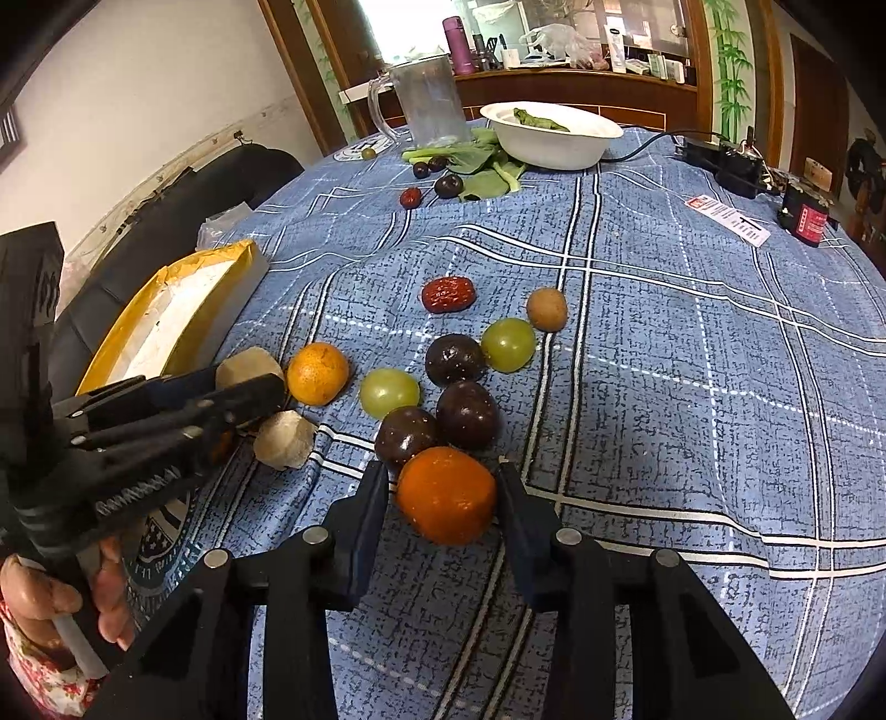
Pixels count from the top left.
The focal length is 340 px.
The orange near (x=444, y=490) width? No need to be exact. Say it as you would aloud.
Three centimetres

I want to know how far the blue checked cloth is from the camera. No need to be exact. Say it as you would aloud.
Twelve centimetres

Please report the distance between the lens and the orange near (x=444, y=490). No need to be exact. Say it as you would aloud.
Ten centimetres

